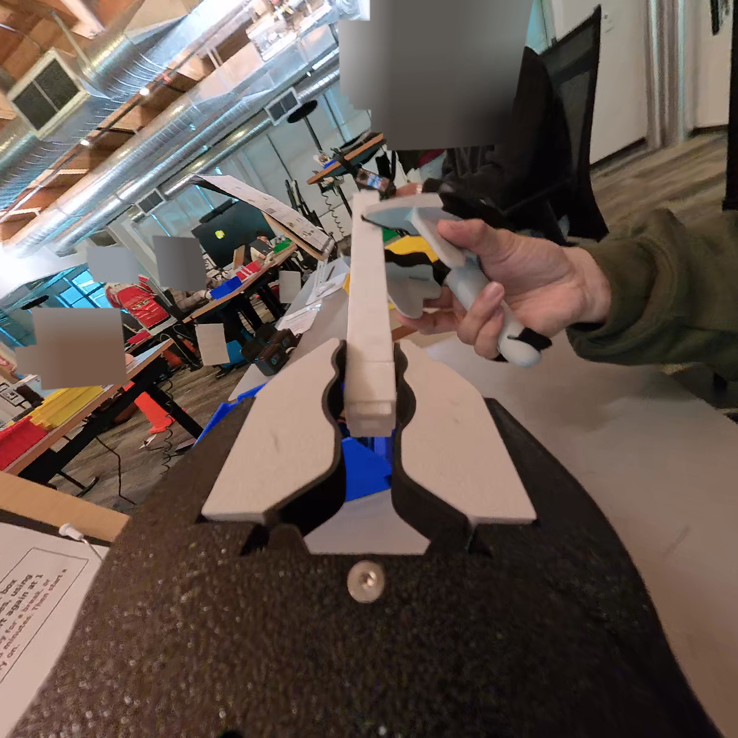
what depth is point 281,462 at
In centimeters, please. Approx. 7.3 cm.
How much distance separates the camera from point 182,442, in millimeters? Approx. 2557 mm.
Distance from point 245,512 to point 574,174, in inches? Approx. 47.6 in.
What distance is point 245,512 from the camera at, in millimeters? Approx. 63 mm.
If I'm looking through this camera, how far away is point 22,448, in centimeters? Approx. 128.0 cm.
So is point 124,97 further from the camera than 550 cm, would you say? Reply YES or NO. NO.
